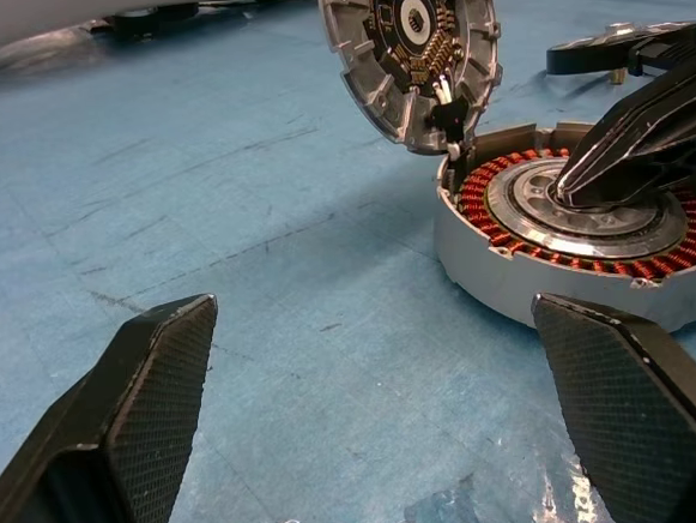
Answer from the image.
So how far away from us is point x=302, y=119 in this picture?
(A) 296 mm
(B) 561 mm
A
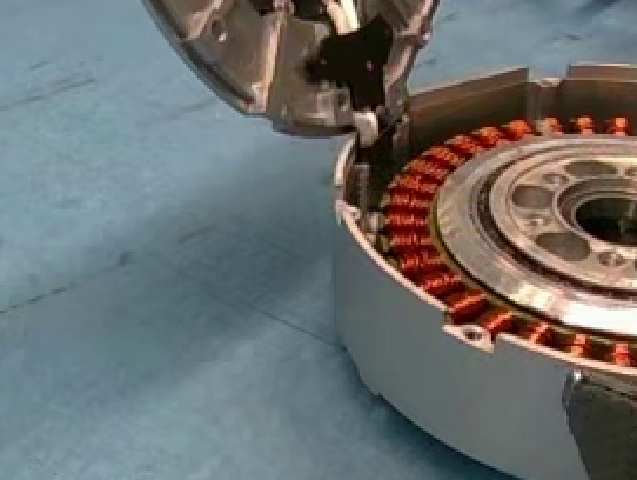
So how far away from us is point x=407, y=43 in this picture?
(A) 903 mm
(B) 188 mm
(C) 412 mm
B
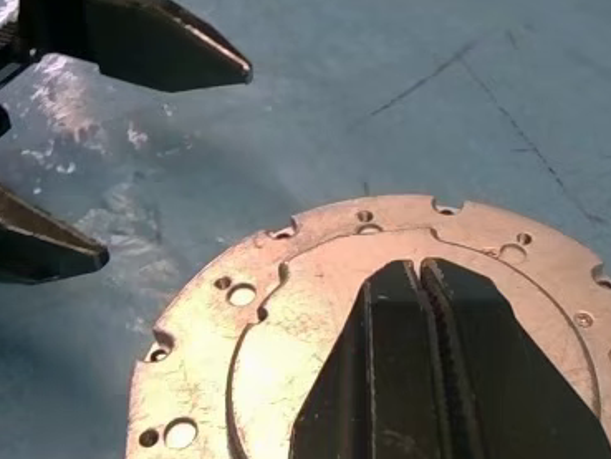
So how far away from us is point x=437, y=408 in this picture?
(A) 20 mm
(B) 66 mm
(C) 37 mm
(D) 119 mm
B
